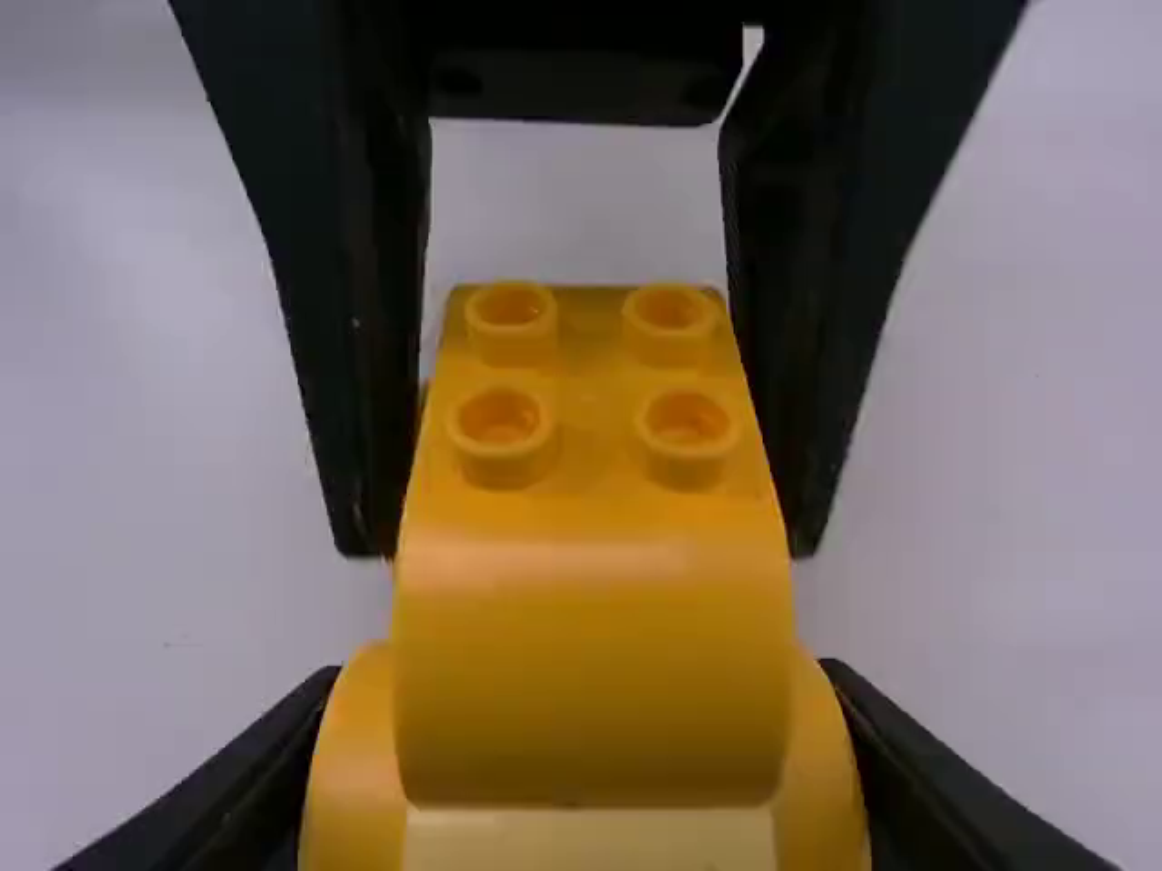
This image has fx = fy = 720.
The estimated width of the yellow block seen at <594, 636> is 35mm.
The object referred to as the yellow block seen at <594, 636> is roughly 58mm long.
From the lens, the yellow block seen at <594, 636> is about 62mm away.
